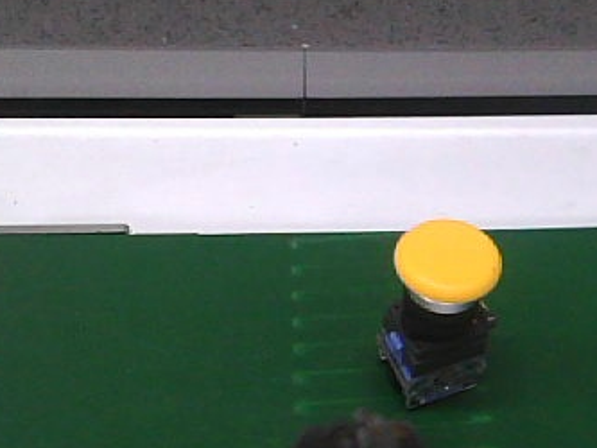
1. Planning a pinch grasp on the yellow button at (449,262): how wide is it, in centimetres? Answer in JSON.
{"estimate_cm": 3.8}
